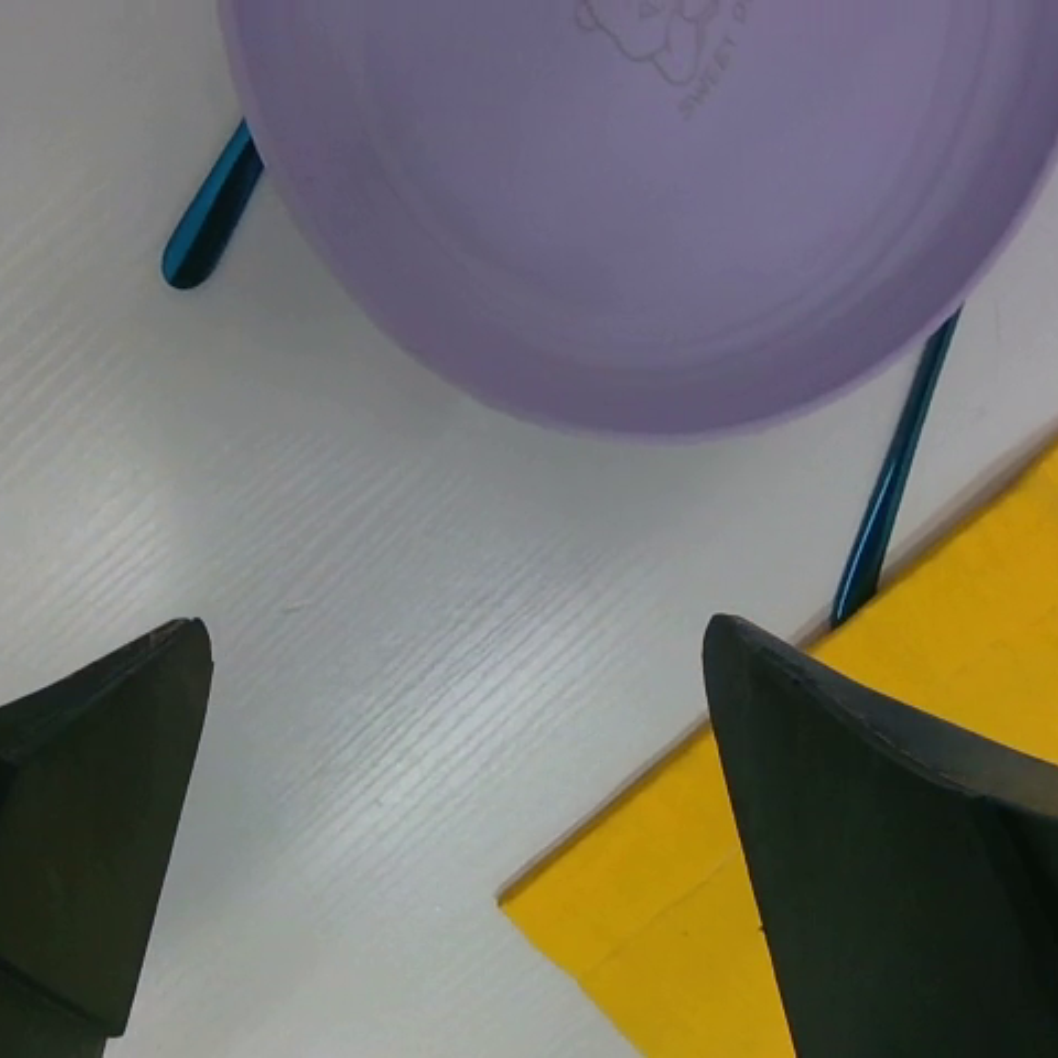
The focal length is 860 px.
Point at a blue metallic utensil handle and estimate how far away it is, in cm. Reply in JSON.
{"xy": [195, 252], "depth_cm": 20.1}
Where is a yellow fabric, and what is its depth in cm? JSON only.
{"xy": [1006, 638], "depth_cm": 26.5}
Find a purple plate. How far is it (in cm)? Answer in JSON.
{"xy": [635, 214], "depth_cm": 21.6}
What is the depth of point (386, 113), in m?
0.200
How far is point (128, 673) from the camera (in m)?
0.117
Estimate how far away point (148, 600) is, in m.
0.221
